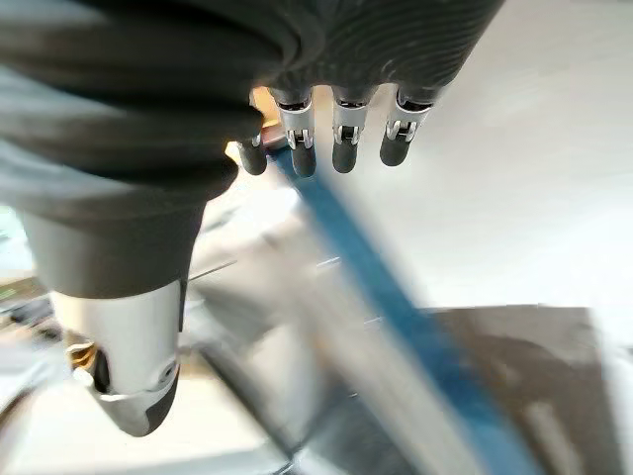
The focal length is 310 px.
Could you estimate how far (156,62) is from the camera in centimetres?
5.0

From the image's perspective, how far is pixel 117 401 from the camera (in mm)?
127

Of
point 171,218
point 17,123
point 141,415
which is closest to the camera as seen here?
point 17,123

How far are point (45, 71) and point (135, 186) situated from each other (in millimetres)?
21

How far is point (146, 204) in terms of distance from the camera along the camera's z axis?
0.212 feet

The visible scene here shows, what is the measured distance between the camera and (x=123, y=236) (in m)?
0.072

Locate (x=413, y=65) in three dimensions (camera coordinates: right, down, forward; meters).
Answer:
(0.029, -0.048, 0.080)

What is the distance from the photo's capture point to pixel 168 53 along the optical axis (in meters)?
0.050

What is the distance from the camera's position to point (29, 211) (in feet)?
0.199

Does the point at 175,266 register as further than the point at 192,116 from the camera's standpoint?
Yes

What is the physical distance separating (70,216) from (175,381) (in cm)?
11.3

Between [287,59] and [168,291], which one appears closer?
[287,59]

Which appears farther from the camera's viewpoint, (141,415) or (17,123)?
(141,415)

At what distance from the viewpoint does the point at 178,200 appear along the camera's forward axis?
0.225 ft

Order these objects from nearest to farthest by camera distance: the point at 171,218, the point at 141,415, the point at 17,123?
the point at 17,123
the point at 171,218
the point at 141,415

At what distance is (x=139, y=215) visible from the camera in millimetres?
67

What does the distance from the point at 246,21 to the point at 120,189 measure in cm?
3.8

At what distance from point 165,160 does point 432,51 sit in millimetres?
67

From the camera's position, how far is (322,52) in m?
0.073

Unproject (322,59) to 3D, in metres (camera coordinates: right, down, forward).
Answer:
(0.005, -0.047, 0.076)

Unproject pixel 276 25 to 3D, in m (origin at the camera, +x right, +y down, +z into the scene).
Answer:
(-0.005, -0.042, 0.058)
